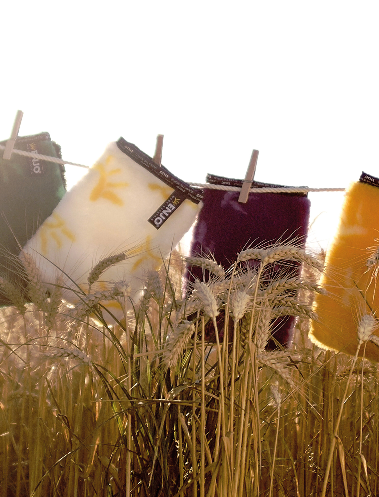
* **real-world larger the black fabric label at (x=240, y=184)/the wooden clothespin at (x=249, y=178):** the black fabric label
* **the wooden clothespin at (x=249, y=178) est. width:** 1.2cm
* **depth at the purple cleaning mitt at (x=251, y=231):** 93.6cm
* **the hanging laundry at (x=115, y=224)_width:** 15.2cm
* **the hanging laundry at (x=115, y=224) end-to-end length:** 22.4cm
